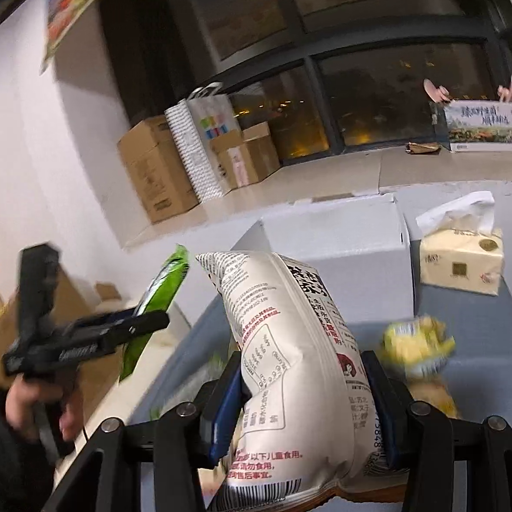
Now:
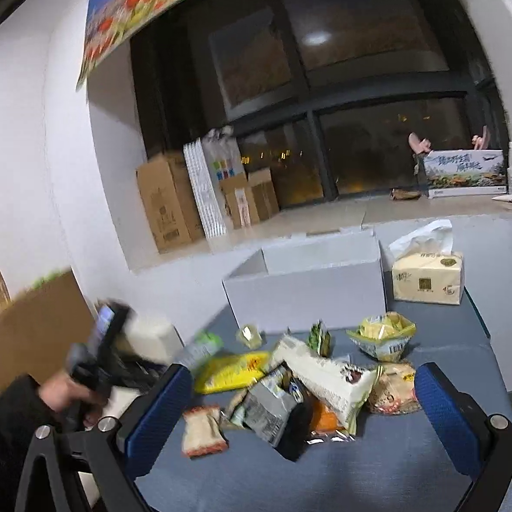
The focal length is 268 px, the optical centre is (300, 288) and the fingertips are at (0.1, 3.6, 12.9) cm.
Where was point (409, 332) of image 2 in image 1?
[448, 349]
